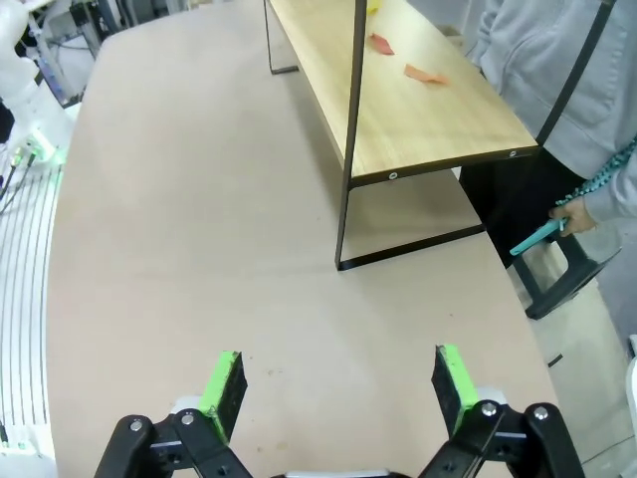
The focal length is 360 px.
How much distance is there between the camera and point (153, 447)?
7.8cm

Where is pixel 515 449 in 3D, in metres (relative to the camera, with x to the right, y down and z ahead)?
(0.059, 0.061, 0.083)

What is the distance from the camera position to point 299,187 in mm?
472

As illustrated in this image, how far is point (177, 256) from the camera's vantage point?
42.5 cm

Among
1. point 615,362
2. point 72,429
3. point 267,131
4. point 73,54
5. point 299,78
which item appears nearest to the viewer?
point 72,429

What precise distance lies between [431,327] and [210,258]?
0.27 metres

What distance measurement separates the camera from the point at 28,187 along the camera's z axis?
26.17 inches

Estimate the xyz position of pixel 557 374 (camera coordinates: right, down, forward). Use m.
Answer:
(0.928, 0.497, 1.100)

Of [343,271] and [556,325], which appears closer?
[343,271]

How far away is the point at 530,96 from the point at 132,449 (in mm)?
663

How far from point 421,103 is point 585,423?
1.43 metres

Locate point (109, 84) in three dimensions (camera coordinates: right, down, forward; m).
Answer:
(-0.436, -0.341, 0.615)

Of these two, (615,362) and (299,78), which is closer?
(299,78)

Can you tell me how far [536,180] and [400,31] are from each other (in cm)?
42.2

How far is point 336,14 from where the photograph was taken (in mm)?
412

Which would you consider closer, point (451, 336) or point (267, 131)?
point (451, 336)

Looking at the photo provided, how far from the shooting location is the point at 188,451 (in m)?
0.08

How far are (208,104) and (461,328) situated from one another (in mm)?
517

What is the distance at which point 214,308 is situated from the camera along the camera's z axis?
39.4 cm

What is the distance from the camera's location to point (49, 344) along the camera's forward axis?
36.5 centimetres

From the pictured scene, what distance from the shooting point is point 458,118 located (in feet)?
1.02

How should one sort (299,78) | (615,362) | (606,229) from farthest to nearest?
(615,362) → (606,229) → (299,78)

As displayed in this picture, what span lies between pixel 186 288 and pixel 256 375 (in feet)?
0.44
